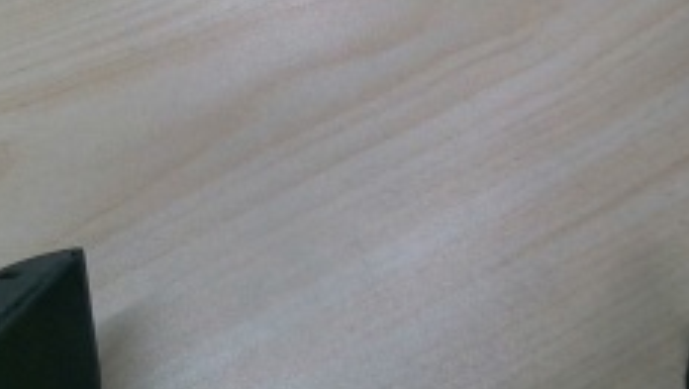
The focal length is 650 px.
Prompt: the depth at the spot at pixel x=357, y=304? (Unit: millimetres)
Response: 135 mm

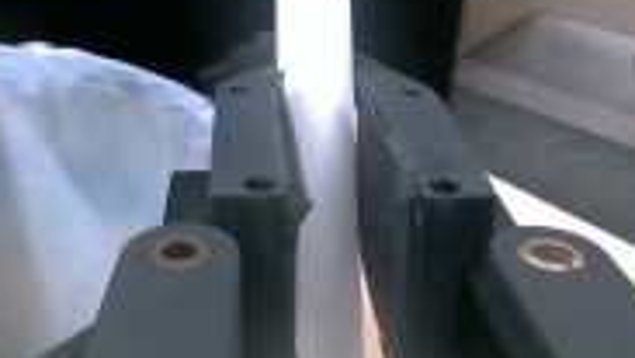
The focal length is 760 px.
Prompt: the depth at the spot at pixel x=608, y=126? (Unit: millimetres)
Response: 1862 mm

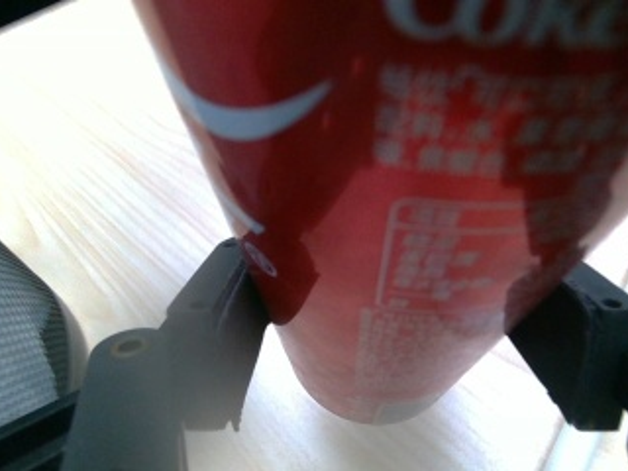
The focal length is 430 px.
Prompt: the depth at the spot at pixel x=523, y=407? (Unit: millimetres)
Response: 163 mm

